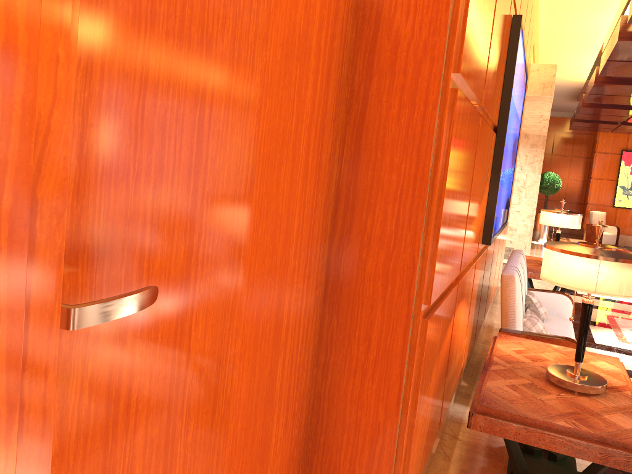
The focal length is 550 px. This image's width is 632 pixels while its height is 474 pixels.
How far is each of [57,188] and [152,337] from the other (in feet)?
2.48

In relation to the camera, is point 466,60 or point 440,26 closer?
point 440,26

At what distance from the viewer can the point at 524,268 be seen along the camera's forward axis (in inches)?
178

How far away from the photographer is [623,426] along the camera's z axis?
224 centimetres

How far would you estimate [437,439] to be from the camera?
3.14 meters

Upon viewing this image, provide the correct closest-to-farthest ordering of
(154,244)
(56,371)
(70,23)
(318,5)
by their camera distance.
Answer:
(70,23)
(56,371)
(154,244)
(318,5)

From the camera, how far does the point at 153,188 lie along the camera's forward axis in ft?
3.36

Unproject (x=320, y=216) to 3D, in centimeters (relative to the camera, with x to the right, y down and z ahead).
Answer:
(2, 1, 185)

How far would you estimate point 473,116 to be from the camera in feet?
7.58

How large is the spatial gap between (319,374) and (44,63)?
178 cm

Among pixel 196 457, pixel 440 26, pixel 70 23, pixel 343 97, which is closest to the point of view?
pixel 70 23

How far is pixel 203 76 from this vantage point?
1.12 metres

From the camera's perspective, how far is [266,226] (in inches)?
58.4

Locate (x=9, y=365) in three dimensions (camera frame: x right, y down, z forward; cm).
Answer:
(-19, 9, 34)

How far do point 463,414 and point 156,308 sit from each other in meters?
3.05

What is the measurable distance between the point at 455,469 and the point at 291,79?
2.37m

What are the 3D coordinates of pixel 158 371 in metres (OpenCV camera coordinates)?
(-0.32, 0.32, 1.11)

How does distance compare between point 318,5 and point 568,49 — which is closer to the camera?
point 318,5

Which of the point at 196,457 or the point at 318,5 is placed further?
the point at 318,5

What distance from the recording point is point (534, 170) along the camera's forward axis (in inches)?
516

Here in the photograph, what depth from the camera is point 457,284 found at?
260 centimetres

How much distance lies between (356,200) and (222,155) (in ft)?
2.53

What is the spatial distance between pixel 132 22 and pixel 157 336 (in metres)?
0.59
